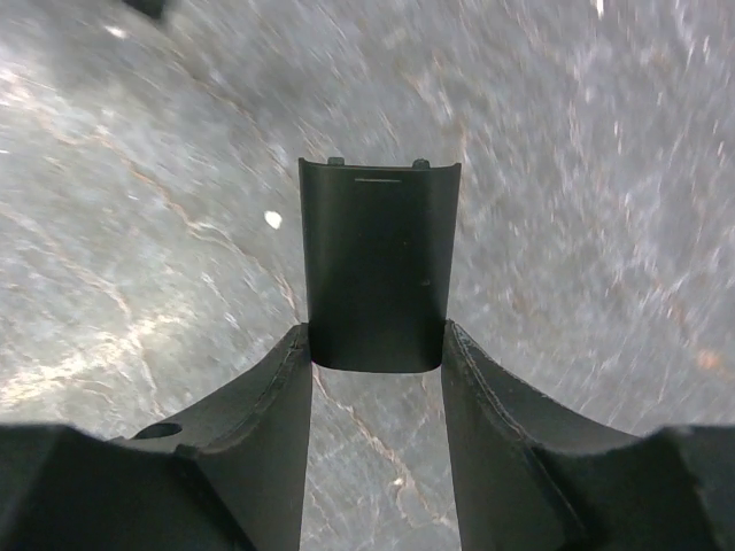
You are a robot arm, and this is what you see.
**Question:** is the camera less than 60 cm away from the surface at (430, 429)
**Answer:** Yes

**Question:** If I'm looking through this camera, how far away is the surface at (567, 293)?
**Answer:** 28.1 cm

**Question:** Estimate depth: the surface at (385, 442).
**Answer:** 26.8 cm

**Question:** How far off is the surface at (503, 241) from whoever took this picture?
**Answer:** 26.5 cm

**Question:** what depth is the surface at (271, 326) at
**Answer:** 24.2 cm

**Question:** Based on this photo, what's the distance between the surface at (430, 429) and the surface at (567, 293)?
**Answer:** 11.0 cm

